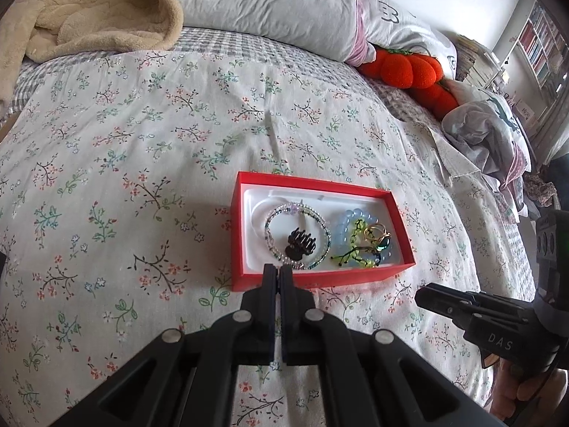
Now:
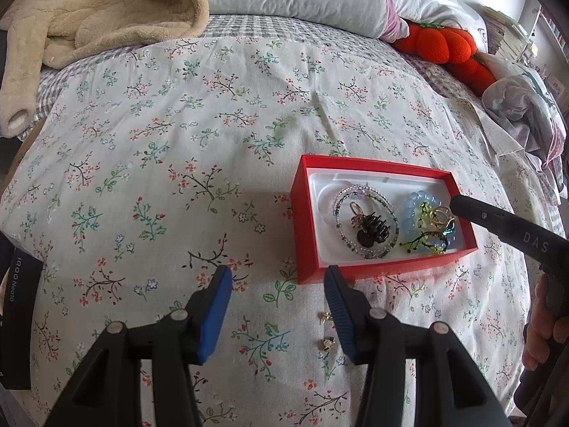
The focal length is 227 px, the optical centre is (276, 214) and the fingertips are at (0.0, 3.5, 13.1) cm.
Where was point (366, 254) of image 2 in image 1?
[293, 264]
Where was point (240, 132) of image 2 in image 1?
[191, 147]
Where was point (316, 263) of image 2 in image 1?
[240, 269]
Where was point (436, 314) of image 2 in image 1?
[374, 326]
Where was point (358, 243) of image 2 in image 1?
[285, 254]
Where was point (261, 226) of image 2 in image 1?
[200, 236]
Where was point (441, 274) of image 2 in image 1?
[379, 289]
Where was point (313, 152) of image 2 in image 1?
[256, 169]
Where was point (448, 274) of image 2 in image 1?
[387, 288]
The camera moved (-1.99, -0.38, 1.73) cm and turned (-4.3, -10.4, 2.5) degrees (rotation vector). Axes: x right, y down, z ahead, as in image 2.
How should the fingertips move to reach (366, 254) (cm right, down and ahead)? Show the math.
Match in image 1: (293, 264)
Lens distortion: too large to triangulate
Depth by eye ≈ 16.4 cm
Right of the camera ≈ 7.0 cm
Down from the camera ≈ 3.0 cm
Offset = (right, down, depth) - fingertips = (7.0, 3.0, 16.4) - (0.0, 3.5, 13.1) = (7.0, -0.5, 3.3) cm
Between the fingers? no
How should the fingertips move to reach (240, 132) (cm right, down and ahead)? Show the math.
Match in image 1: (191, 147)
Lens distortion: small
Without the rotation = (191, 147) rotated by (4.3, 10.4, -2.5) degrees = (231, 135)
Parallax in x = 231 - 240 = -9 px, too small to triangulate
Depth by eye ≈ 25.7 cm
Right of the camera ≈ -4.3 cm
Down from the camera ≈ -9.9 cm
Offset = (right, down, depth) - fingertips = (-4.3, -9.9, 25.7) - (0.0, 3.5, 13.1) = (-4.3, -13.4, 12.6) cm
Between the fingers? no
